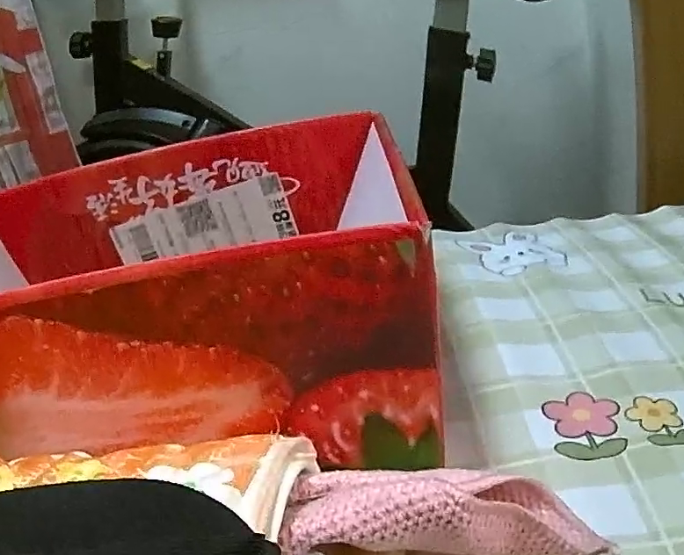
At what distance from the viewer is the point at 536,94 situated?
1.24m

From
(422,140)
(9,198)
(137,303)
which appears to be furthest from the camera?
(422,140)

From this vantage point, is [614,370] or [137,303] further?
[614,370]

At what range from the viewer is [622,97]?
0.93m

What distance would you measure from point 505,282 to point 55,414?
32.2 cm

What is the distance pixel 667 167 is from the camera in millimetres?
661

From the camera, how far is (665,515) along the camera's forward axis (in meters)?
0.25

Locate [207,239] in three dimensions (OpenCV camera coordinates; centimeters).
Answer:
(-9.5, -2.9, 46.4)

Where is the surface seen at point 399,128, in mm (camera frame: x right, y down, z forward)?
(120, -309, 1328)

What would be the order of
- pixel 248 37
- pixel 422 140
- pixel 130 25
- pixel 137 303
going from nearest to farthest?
1. pixel 137 303
2. pixel 422 140
3. pixel 130 25
4. pixel 248 37

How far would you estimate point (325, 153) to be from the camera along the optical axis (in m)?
0.44

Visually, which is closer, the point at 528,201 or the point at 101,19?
the point at 101,19

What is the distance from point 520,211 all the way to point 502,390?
106.8 centimetres

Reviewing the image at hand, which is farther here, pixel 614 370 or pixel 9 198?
pixel 9 198

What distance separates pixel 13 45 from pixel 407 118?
0.76 meters

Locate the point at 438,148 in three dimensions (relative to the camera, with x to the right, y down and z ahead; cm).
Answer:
(15.6, -21.2, 104.6)

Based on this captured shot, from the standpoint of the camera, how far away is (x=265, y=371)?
25.3 centimetres

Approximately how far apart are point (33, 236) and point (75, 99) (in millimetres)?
836

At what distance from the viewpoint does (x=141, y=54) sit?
112.8 cm

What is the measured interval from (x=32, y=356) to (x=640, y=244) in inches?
18.13

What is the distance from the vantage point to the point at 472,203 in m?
1.37

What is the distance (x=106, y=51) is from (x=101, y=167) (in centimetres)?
77.7

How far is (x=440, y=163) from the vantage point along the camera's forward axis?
1056 millimetres
